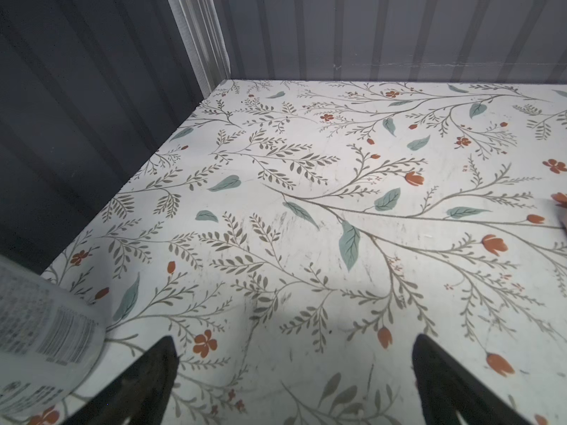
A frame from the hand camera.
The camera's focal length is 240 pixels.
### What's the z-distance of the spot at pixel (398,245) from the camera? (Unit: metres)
The camera is 0.170m from the spot at pixel (398,245).

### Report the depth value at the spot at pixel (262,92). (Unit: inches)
13.7in from the camera.

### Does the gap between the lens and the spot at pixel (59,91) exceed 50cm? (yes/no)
No.

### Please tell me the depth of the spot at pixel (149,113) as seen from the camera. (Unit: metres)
Depth: 0.332m.

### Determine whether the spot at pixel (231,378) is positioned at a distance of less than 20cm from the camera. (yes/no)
Yes.

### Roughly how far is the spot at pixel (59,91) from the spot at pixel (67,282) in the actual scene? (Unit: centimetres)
About 17.0cm, straight-line.

